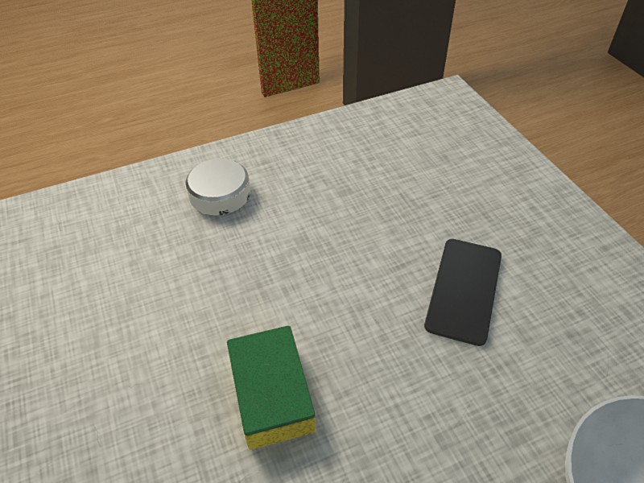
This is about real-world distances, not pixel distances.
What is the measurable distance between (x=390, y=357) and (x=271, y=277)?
176mm

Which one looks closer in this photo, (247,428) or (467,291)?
(247,428)

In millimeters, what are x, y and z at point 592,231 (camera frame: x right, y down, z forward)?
(353, -13, 747)

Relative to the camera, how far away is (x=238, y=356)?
586 millimetres

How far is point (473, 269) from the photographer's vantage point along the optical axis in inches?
27.47

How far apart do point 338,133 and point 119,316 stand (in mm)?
427

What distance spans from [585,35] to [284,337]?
2297 mm

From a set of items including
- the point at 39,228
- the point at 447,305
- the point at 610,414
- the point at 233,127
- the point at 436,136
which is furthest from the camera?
the point at 233,127

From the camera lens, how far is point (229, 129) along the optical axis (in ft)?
6.52

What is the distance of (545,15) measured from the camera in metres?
2.48

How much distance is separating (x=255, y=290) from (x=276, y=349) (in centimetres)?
11.9

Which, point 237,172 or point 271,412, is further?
point 237,172

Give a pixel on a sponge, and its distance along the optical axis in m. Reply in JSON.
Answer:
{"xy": [270, 387], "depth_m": 0.563}

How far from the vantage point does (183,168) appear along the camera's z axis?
840mm

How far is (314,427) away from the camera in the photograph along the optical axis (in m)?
0.56

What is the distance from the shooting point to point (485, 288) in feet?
2.23

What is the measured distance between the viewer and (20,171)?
73.12 inches

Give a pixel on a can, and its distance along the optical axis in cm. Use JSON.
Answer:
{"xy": [218, 187], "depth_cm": 76.2}

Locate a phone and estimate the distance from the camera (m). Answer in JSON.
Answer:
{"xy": [464, 292], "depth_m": 0.675}

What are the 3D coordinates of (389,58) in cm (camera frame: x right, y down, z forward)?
(22.0, -60.0, 188.1)
